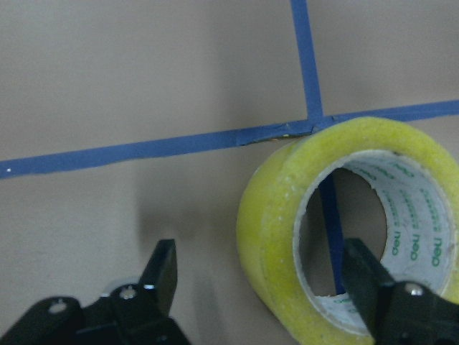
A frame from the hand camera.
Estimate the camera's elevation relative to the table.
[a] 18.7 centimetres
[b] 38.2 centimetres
[a] 18.7 centimetres

